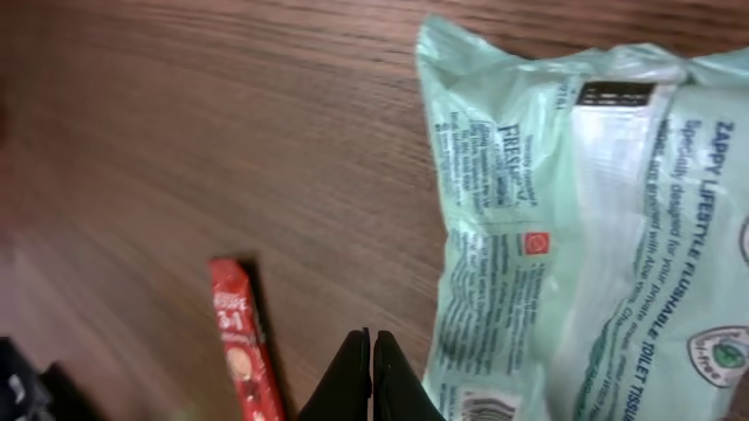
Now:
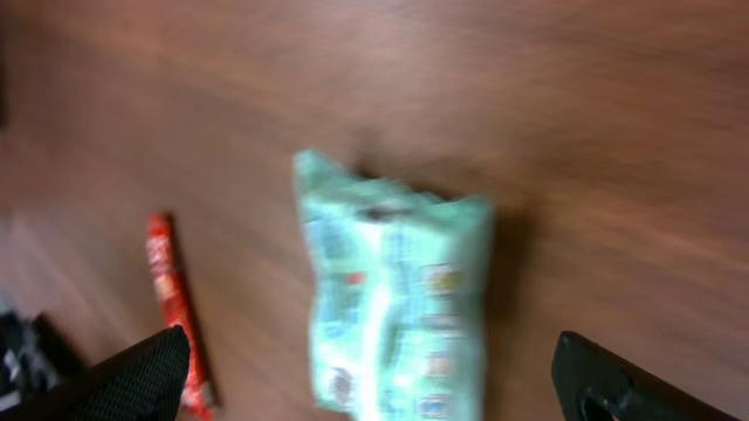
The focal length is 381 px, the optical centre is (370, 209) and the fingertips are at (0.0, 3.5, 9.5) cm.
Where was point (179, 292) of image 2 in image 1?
[265, 373]
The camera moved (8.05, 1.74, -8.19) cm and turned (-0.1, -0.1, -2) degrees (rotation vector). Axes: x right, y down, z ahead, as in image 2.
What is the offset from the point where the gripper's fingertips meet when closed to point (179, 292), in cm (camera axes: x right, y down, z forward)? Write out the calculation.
Match in image 1: (265, 373)
Lens distortion: small
Corrected for the turn = (265, 373) rotated by (0.1, 0.1, 2) degrees = (260, 368)
Disparity in x = 260 - 179 = 81 px
Pixels from centre = 260 - 370 = -110 px
Depth = (focal length * move right - pixels from centre * move ahead) / disparity = (381 * 8.05 - (-110) * (-8.19)) / 81 = (3067.05 - 900.9) / 81 = 2166.15 / 81 = 26.7 cm
Right of the camera: about -13.5 cm
Down from the camera: about 5.9 cm
Offset = (right, down, depth) - fingertips = (-13.5, 5.9, 26.7) - (0.0, 3.5, 9.5) = (-13.5, 2.4, 17.2) cm
If I closed now, would that point be between the fingertips? no
